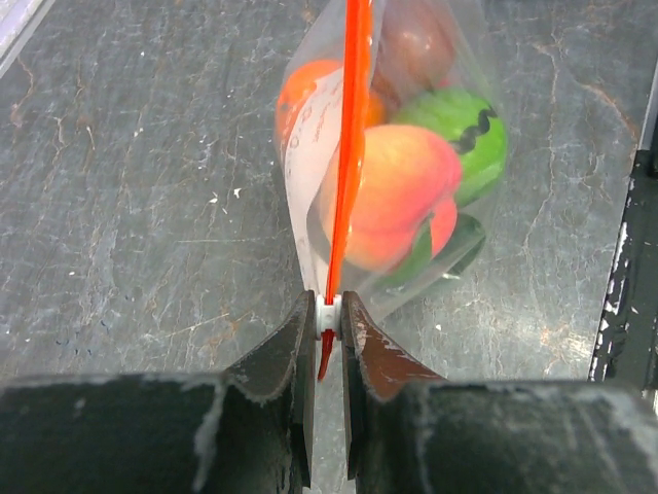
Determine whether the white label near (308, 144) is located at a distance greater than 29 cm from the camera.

No.

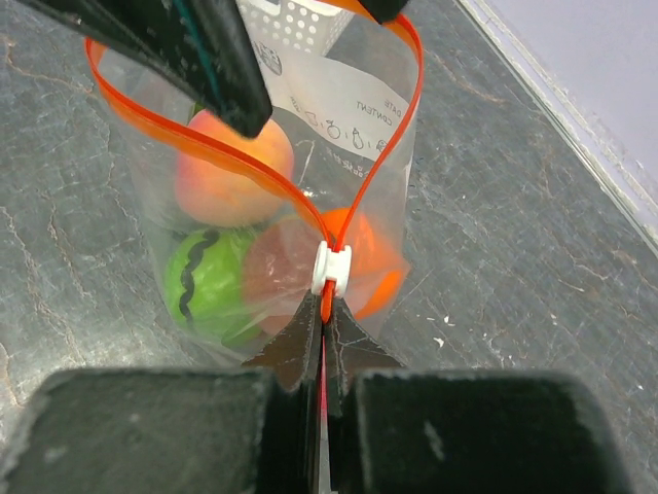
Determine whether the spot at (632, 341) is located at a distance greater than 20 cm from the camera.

Yes.

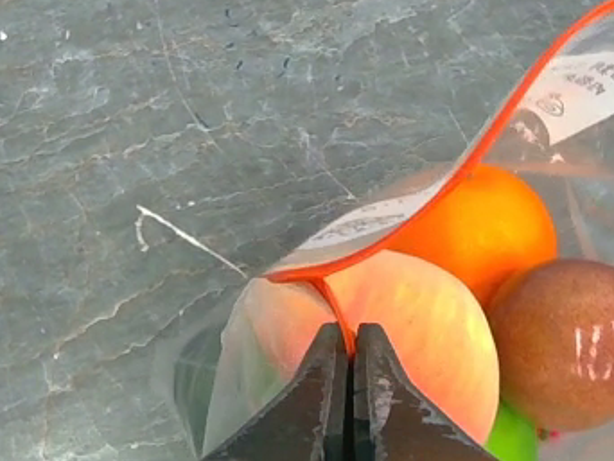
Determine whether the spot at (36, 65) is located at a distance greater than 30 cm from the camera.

Yes.

